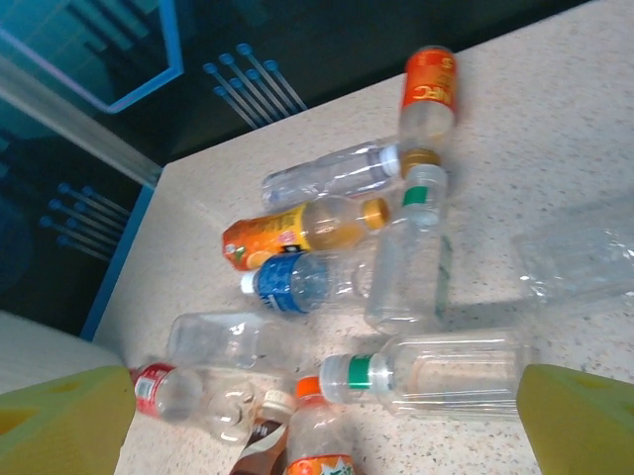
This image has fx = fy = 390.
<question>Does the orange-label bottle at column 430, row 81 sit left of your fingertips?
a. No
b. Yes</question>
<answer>a</answer>
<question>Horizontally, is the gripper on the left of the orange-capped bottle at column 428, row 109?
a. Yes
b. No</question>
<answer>a</answer>
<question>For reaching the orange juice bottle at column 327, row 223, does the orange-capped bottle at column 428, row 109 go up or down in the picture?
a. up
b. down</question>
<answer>b</answer>
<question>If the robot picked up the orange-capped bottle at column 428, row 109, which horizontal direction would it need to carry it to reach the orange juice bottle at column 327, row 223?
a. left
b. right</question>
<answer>a</answer>
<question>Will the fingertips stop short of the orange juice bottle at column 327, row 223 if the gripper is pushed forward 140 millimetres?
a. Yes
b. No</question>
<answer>a</answer>
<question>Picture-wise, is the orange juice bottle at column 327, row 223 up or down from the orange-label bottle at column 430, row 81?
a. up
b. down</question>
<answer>b</answer>
